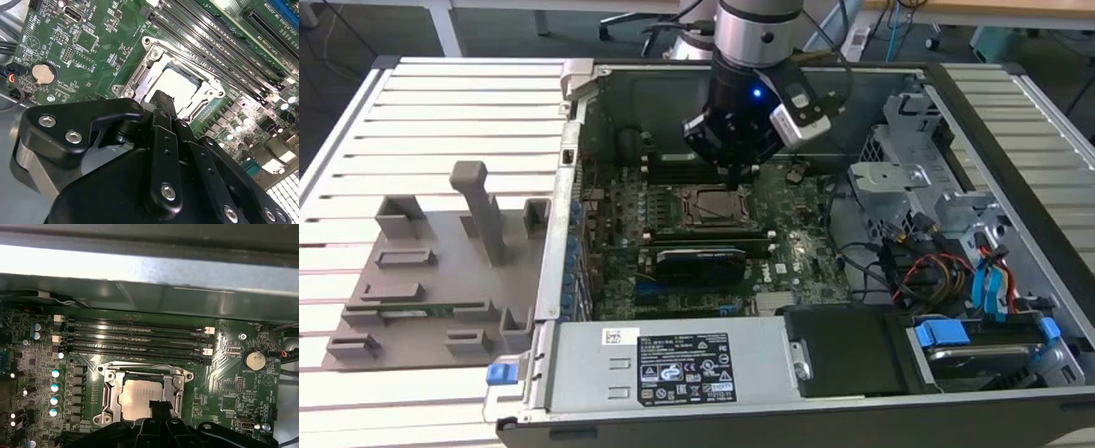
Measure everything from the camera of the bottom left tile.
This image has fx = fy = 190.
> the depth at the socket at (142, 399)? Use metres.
0.192 m
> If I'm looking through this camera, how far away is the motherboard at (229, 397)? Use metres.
0.199 m
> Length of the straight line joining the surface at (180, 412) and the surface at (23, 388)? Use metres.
0.172 m
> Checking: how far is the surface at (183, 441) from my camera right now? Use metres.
0.090 m
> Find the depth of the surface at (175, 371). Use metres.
0.196 m
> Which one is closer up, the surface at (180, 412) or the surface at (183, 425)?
The surface at (183, 425)
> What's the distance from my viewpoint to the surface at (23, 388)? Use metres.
0.200 m
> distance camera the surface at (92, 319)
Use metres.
0.198 m
